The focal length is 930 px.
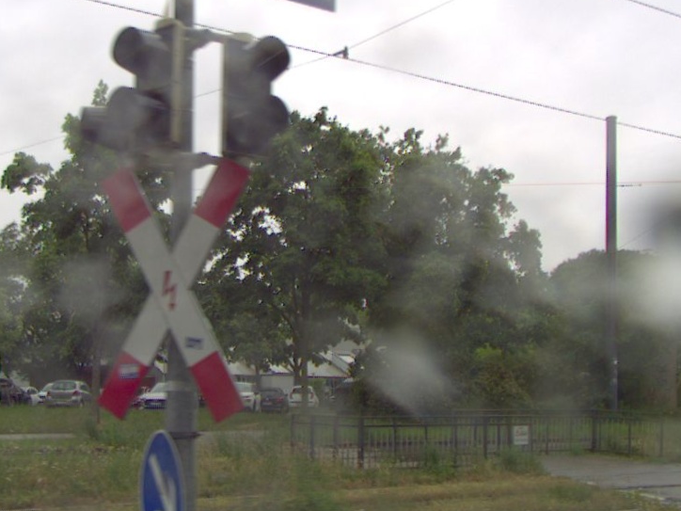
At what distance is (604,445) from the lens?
2085 centimetres

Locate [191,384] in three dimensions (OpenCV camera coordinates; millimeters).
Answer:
(-714, 591, 4407)

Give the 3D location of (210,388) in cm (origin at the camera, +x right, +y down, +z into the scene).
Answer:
(-62, 60, 437)

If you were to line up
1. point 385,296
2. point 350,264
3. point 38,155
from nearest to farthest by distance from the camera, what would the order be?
point 38,155 → point 350,264 → point 385,296

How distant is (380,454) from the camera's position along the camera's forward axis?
1506cm

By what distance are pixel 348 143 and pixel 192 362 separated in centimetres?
125

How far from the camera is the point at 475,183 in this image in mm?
33150

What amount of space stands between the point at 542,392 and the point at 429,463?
72.6 ft

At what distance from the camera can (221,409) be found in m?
4.37

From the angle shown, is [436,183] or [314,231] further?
[436,183]

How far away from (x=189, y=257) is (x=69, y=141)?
0.80 meters

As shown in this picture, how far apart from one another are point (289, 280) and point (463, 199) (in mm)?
6608

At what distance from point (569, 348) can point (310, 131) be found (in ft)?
114

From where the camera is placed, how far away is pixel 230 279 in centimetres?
3027

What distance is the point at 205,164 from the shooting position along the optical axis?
14.7 feet

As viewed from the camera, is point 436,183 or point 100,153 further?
point 436,183

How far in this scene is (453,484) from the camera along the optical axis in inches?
511

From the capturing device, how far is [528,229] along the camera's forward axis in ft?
110

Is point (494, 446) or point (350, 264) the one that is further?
point (350, 264)

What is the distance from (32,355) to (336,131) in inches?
70.7

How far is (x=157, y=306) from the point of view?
14.8 ft

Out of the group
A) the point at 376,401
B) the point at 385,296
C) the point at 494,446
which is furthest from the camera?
the point at 376,401

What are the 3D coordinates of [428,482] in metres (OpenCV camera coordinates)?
(1.17, 2.96, 12.81)
